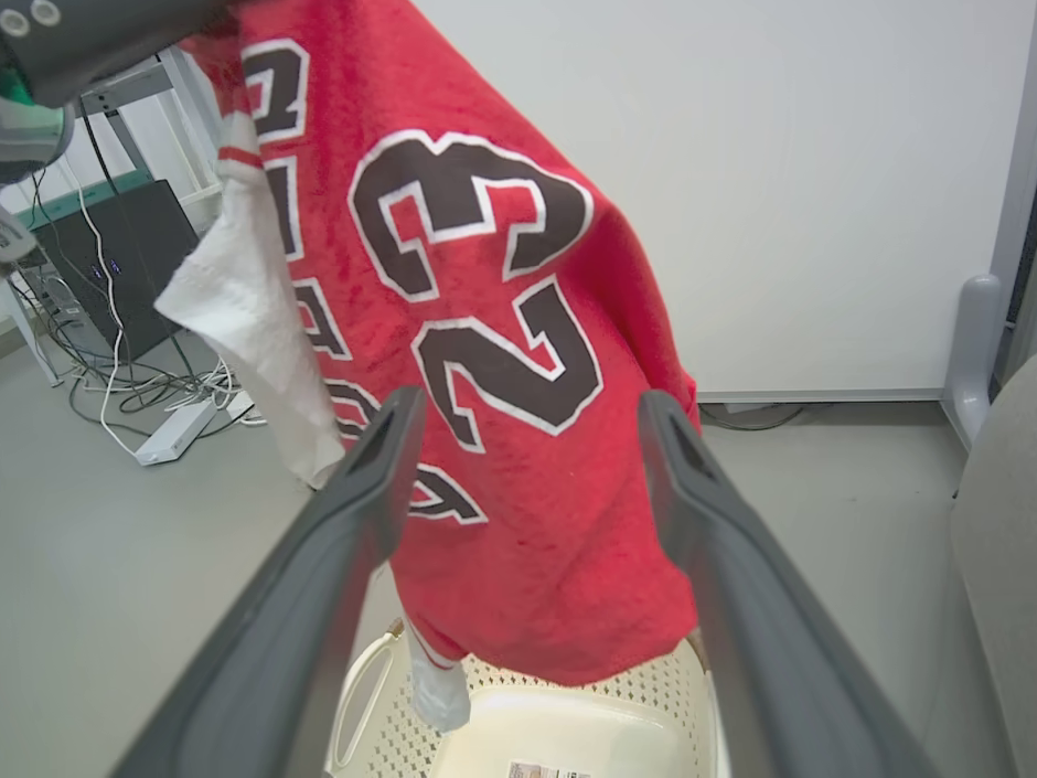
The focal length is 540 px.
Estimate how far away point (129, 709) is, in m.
0.673
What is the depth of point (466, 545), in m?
0.176
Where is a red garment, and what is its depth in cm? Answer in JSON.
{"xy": [473, 277], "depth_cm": 13.4}
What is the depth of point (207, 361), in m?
1.569
